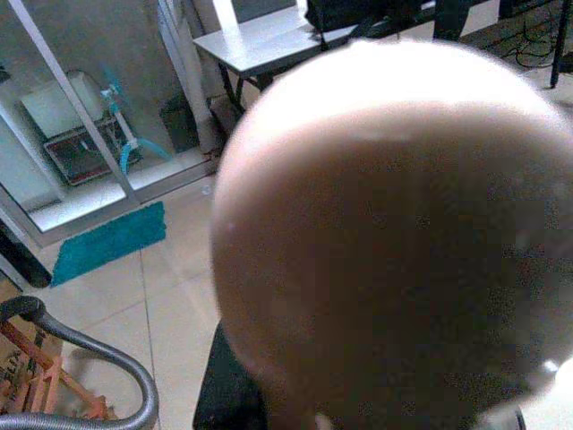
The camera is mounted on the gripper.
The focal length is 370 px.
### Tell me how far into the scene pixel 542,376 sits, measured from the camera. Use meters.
0.079 m.

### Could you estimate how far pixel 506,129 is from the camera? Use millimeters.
63 mm.

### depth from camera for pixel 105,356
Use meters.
1.001 m.

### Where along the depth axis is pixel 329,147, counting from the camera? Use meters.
0.065 m.

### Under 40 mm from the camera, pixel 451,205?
No.

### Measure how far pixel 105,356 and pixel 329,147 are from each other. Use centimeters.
114.2 cm.

